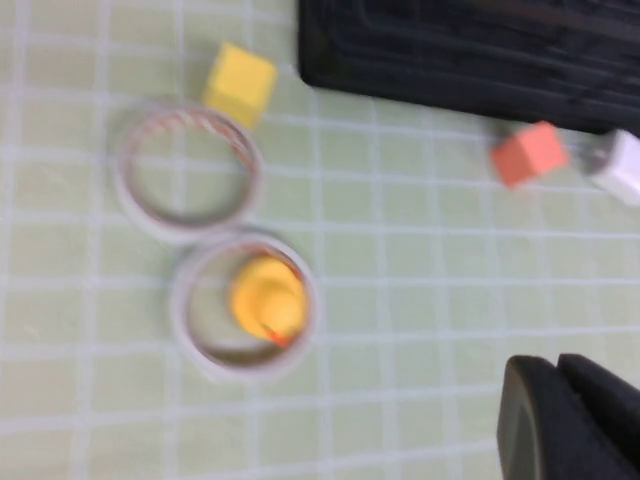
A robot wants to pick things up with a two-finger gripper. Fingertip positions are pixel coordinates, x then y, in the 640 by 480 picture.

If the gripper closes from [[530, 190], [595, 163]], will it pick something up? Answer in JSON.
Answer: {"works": false, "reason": "finger_hits_object"}

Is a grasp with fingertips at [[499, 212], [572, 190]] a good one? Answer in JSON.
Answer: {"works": false, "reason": "slips"}

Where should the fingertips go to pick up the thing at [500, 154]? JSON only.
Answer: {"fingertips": [[509, 121], [532, 203]]}

